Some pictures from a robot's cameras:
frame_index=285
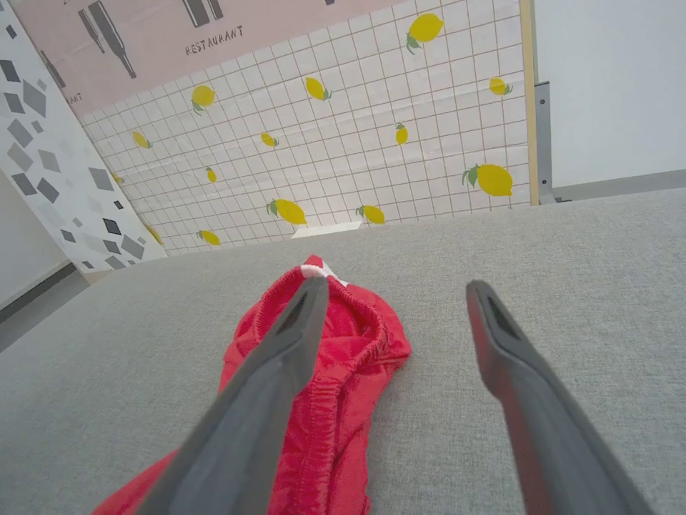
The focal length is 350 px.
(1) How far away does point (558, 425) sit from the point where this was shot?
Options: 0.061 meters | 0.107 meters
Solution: 0.061 meters
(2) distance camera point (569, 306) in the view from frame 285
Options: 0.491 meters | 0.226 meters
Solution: 0.226 meters
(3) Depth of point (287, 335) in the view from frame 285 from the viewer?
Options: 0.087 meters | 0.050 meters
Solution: 0.087 meters
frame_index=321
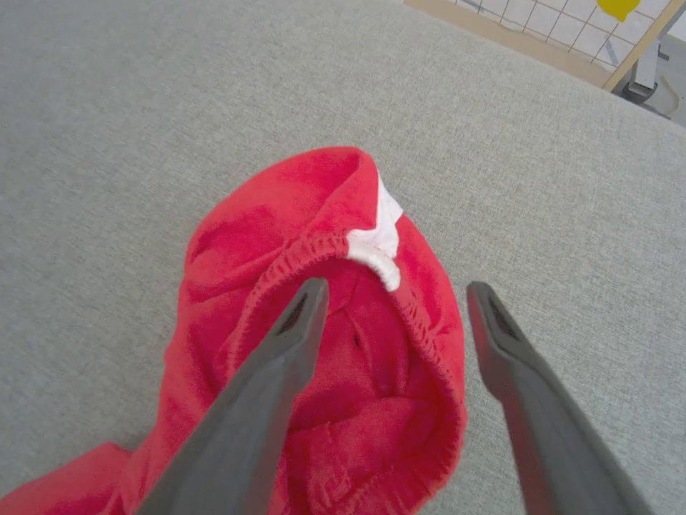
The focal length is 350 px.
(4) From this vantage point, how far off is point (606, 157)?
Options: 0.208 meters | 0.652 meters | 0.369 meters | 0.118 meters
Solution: 0.208 meters
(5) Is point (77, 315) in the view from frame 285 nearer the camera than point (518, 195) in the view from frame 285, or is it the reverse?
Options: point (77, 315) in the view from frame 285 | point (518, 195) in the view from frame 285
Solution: point (77, 315) in the view from frame 285
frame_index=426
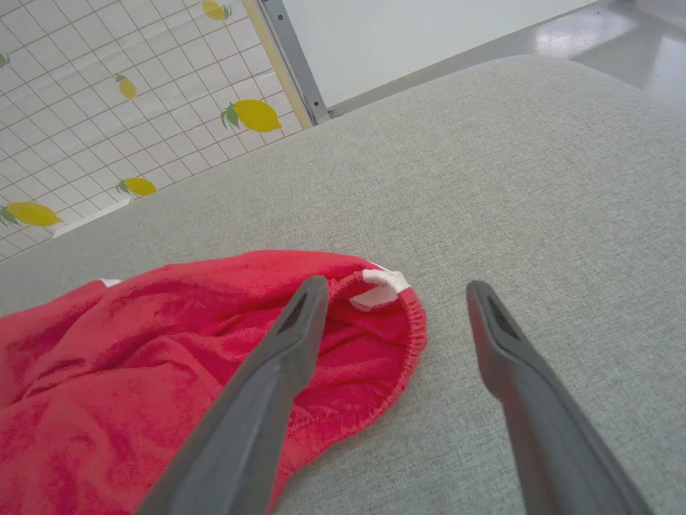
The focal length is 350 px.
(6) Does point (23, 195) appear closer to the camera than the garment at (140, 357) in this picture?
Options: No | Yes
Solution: No
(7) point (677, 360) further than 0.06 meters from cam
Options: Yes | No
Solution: Yes
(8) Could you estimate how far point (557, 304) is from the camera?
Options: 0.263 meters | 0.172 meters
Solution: 0.172 meters
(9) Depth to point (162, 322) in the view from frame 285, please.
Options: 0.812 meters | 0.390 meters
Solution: 0.390 meters
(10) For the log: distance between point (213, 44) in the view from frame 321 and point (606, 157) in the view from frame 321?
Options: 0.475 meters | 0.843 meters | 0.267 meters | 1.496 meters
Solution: 0.267 meters
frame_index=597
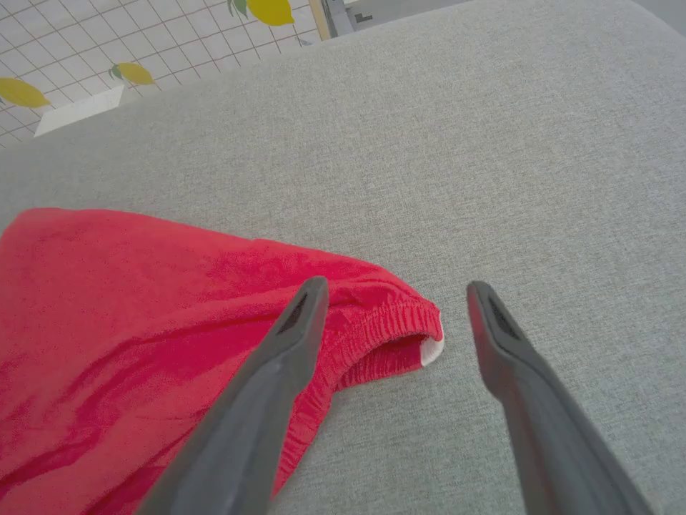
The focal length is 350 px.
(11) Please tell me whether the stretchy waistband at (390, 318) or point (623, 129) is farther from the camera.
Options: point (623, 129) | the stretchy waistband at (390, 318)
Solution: point (623, 129)
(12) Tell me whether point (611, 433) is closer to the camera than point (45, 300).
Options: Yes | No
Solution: Yes
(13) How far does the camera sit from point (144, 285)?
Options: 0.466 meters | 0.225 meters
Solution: 0.225 meters
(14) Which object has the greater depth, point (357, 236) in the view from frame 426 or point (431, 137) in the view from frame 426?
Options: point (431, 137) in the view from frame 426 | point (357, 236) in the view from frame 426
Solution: point (431, 137) in the view from frame 426
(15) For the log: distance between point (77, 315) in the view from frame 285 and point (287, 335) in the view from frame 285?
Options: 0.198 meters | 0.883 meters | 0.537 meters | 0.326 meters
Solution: 0.537 meters
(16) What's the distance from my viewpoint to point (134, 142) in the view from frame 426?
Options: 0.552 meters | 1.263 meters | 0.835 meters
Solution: 0.835 meters
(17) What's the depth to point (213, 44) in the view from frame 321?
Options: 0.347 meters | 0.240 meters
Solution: 0.240 meters
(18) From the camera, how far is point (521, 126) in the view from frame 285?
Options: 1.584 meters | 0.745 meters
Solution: 0.745 meters
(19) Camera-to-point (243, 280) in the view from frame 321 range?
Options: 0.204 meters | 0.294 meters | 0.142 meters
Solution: 0.142 meters
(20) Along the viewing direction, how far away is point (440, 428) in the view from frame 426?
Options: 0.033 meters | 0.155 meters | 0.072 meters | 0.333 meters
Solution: 0.155 meters
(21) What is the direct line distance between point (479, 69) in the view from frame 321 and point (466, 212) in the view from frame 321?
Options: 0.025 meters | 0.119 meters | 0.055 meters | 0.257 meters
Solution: 0.119 meters
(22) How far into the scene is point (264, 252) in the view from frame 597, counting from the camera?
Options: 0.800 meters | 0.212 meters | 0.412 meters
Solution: 0.212 meters
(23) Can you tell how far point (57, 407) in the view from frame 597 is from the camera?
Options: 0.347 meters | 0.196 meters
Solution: 0.196 meters
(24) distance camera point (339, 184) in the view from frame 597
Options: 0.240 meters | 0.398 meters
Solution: 0.240 meters
